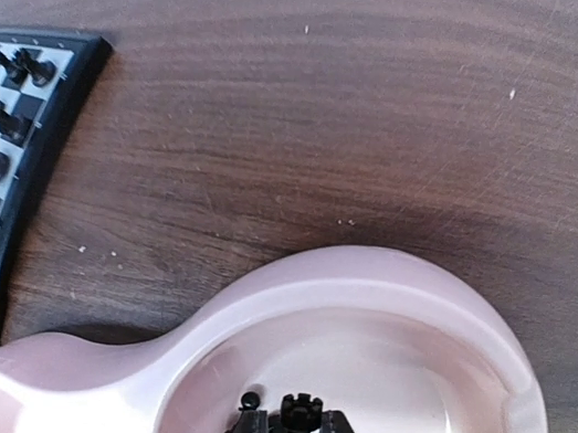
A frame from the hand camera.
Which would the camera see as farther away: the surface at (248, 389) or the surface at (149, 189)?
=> the surface at (149, 189)
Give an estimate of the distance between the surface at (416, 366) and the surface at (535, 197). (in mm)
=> 91 mm
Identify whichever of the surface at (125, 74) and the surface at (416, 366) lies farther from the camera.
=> the surface at (125, 74)
